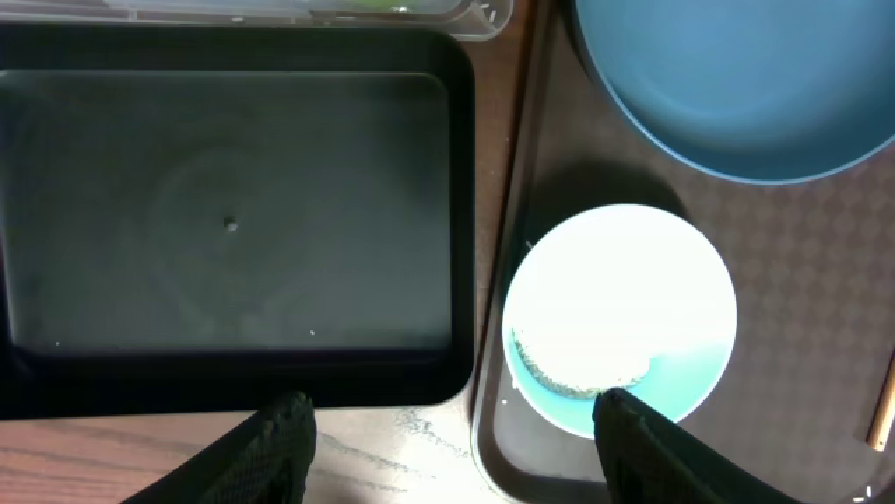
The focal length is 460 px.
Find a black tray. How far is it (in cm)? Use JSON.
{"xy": [238, 163], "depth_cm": 25.3}
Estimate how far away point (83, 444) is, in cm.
26.7
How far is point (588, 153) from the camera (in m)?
0.265
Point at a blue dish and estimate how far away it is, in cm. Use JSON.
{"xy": [750, 81], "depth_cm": 26.5}
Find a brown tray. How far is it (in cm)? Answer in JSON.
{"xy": [803, 237], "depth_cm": 27.8}
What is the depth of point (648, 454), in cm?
6.9
